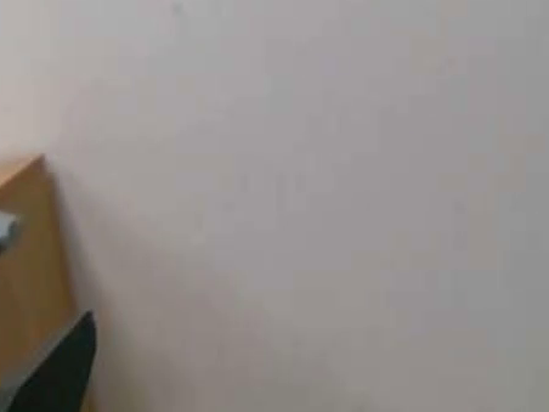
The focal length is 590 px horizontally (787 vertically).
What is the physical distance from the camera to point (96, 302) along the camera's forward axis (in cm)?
73.3

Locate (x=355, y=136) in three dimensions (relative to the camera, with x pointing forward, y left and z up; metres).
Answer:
(0.684, -0.094, 0.061)

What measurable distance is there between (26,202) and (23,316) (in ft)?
0.303

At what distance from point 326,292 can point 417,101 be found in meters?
0.204

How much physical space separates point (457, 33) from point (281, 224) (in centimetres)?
26.0

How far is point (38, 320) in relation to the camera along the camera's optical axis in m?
0.628

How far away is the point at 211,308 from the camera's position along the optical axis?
0.732m

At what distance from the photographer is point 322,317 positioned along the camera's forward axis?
73.4 cm

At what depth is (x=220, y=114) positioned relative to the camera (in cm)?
68.1

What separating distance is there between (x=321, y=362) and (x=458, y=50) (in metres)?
0.329

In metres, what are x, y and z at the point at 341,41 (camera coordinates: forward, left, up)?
(0.661, -0.076, 0.138)

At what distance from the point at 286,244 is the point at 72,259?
25.8cm

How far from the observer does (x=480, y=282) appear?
722 millimetres

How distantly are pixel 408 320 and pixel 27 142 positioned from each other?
1.587 feet

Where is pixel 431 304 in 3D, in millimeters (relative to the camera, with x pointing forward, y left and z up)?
(729, -196, -91)

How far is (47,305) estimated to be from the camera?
0.657m

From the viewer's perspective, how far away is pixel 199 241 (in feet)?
2.342

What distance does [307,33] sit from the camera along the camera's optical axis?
25.99 inches
